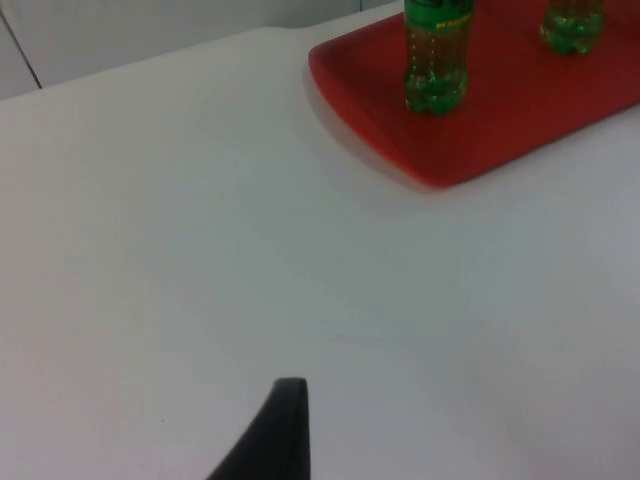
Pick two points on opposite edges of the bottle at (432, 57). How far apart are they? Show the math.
Physical size ≈ 5.2 cm
Edges: (408, 57), (465, 57)
Size in pixels = 465 − 408 = 57 px
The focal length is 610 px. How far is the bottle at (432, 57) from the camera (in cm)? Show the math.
Distance from the camera = focal length × physical size / size in pixels = 610 × 5.2 / 57 = 55.6 cm
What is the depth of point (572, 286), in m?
0.473
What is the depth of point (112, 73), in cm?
71.0
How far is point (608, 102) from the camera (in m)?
0.599
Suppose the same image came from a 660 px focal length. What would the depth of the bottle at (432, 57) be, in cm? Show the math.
Distance from the camera = focal length × physical size / size in pixels = 660 × 5.2 / 57 = 60.2 cm
